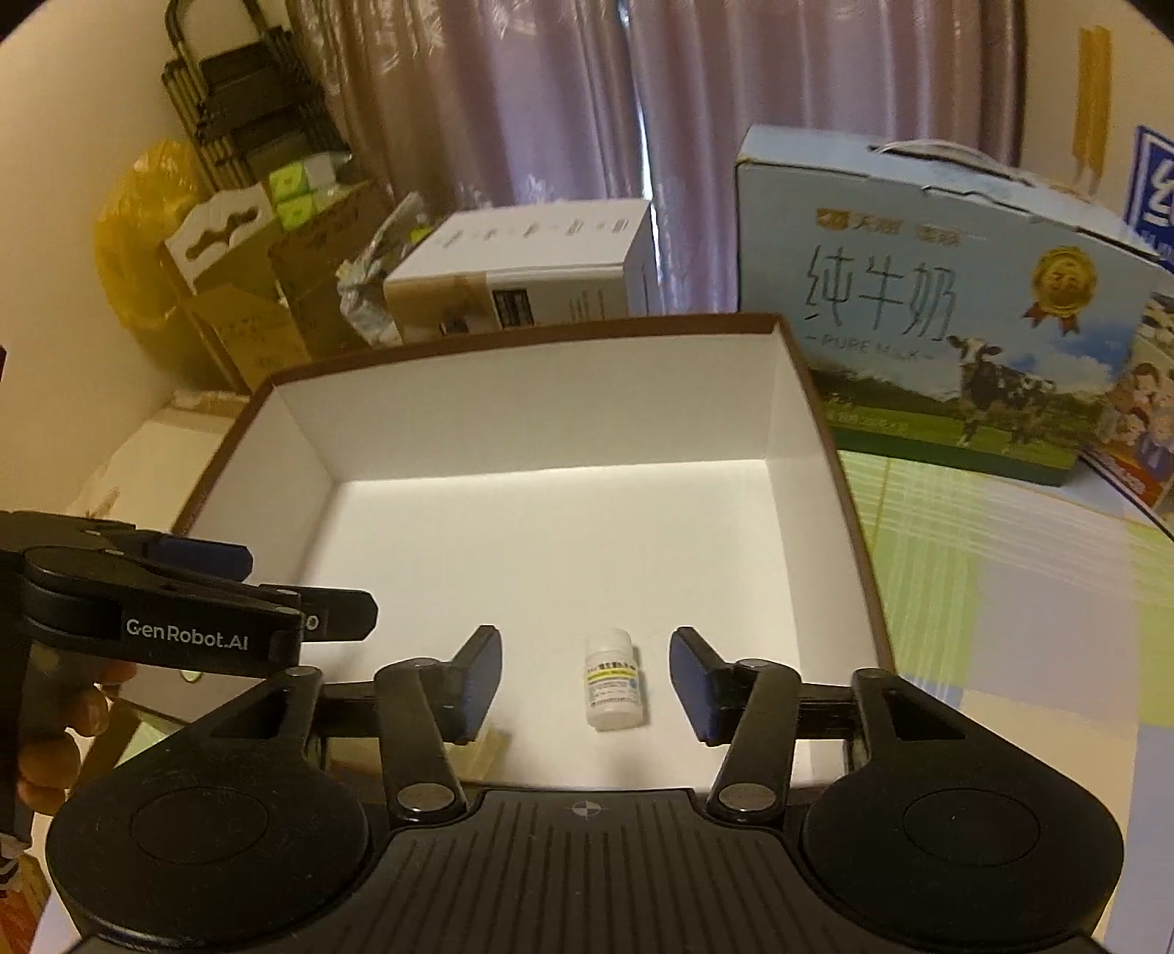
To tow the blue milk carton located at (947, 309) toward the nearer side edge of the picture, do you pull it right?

yes

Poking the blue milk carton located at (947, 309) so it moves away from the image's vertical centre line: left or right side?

left

